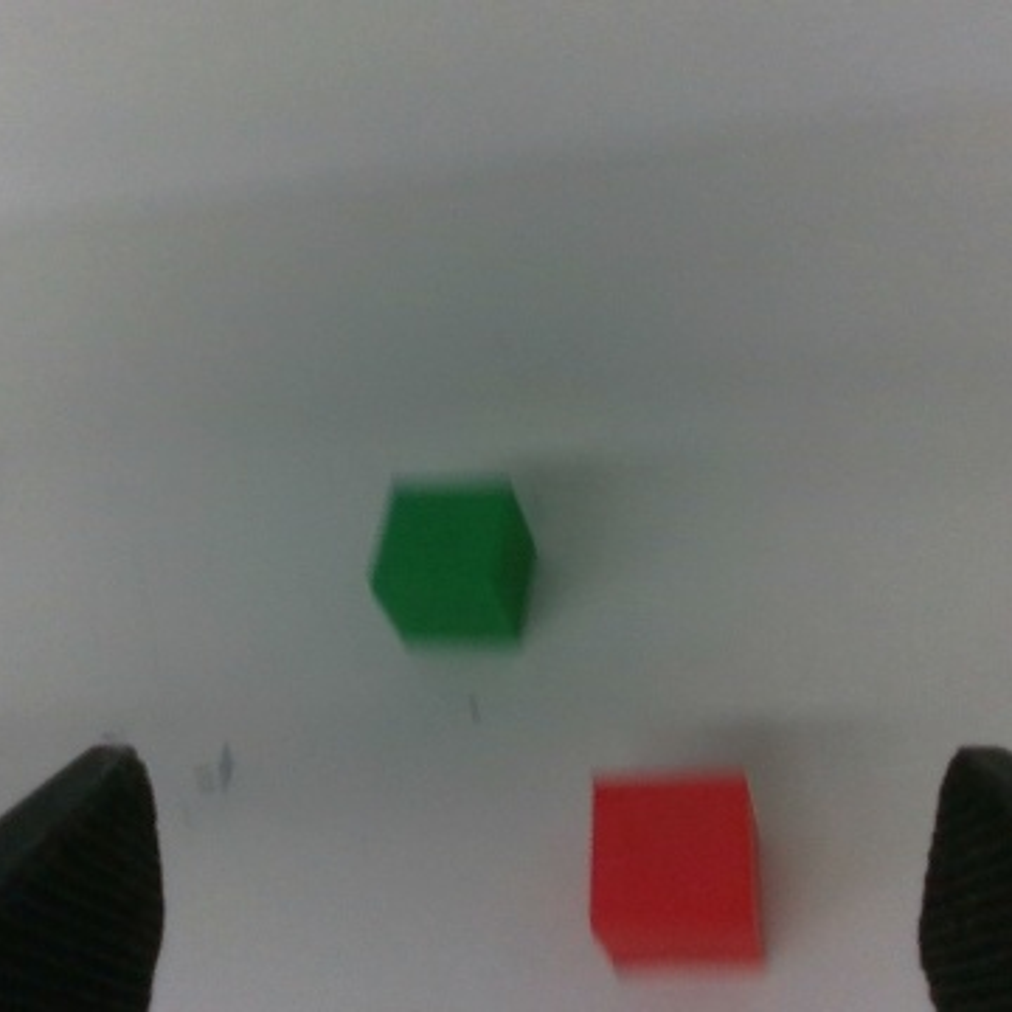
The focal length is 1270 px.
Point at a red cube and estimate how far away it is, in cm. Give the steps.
Location: (678, 870)
Endpoints: (592, 874), (761, 867)
Size in the image = √((761 − 592)² + (874 − 867)²) = 169 px
Actual size ≈ 5.2 cm
Depth = focal length × actual size / size in the image = 1270 × 5.2 / 169 = 39.1 cm
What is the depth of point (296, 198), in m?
0.69
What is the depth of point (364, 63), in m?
0.65
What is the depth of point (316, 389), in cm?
61.5
